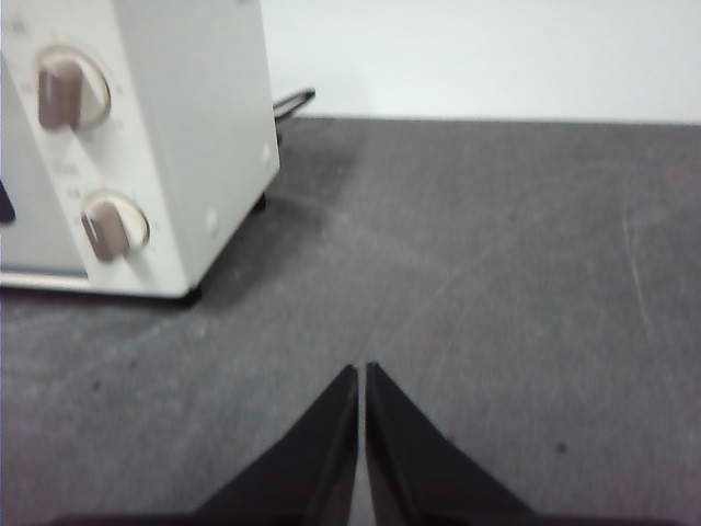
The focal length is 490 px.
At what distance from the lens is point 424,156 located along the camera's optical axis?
53.2 centimetres

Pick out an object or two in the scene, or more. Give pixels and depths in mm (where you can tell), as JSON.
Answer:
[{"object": "black cable", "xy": [292, 104]}, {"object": "steamer", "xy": [144, 144], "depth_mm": 258}]

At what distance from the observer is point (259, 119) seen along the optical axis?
393 millimetres

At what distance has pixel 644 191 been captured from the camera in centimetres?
43.8

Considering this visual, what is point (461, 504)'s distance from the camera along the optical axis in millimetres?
68

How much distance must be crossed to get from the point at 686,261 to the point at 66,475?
0.413 meters

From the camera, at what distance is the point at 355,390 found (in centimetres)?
10.8

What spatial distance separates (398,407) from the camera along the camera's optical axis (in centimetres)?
9.7

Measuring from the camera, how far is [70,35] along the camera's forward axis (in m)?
0.232

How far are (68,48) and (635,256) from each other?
0.373 metres

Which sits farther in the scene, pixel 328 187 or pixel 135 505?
pixel 328 187

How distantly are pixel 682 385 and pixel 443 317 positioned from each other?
137 millimetres

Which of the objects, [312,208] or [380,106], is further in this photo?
[380,106]

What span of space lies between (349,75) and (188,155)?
404 mm

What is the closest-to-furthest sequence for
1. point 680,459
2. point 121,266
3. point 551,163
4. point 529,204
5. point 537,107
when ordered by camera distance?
point 680,459 < point 121,266 < point 529,204 < point 551,163 < point 537,107

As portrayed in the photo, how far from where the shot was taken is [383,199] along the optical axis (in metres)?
0.449

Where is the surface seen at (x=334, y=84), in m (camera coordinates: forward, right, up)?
(0.655, -0.033, 0.234)

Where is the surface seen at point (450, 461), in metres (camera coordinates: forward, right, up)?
(0.078, 0.014, -0.032)
